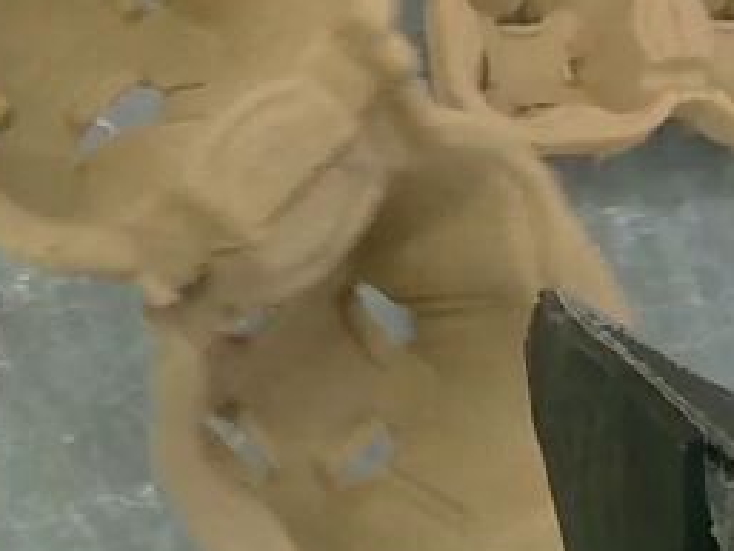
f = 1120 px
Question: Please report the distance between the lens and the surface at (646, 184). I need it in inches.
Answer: 21.3 inches.

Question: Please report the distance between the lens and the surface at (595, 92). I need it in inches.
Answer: 20.2 inches.

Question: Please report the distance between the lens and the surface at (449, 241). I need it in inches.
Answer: 9.2 inches.

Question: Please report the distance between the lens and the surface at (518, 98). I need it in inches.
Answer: 20.1 inches.

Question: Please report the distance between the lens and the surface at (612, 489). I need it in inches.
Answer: 4.8 inches.

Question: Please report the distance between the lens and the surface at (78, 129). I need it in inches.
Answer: 8.3 inches.

